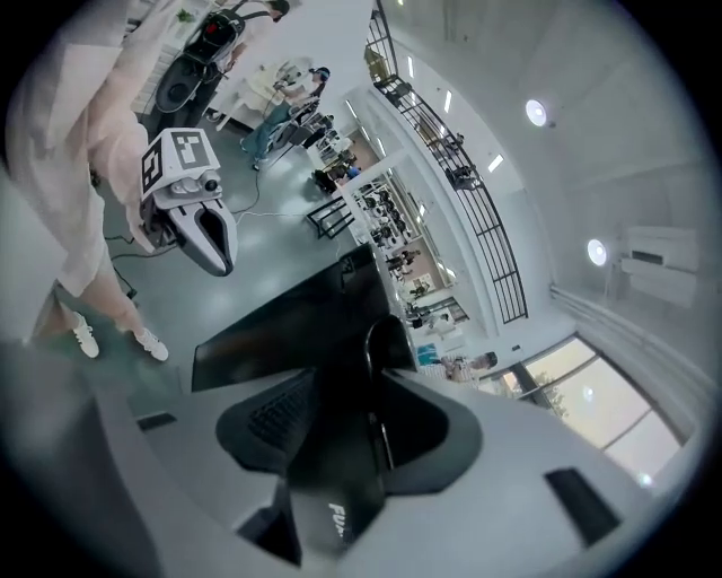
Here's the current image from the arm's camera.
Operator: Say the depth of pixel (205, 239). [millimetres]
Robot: 173 mm
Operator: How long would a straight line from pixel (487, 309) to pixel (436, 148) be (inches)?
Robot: 163.9 in
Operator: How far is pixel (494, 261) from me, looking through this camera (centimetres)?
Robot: 341.6 cm
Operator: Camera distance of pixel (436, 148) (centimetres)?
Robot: 324.3 cm
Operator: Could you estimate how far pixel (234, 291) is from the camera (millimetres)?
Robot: 1152 mm
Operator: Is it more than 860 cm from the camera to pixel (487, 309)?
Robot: no
